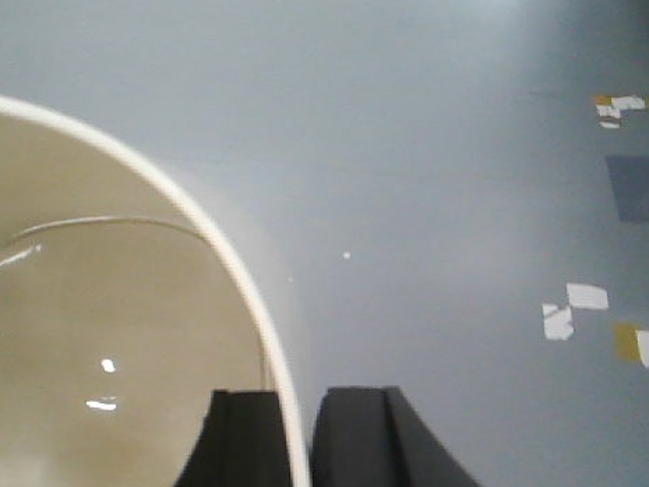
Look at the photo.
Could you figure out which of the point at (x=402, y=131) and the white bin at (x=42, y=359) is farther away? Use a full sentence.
Between the point at (x=402, y=131) and the white bin at (x=42, y=359), the one lying at greater depth is the point at (x=402, y=131).
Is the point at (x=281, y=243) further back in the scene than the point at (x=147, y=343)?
Yep.
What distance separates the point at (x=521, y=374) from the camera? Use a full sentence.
The camera is separated from the point at (x=521, y=374) by 117 centimetres.
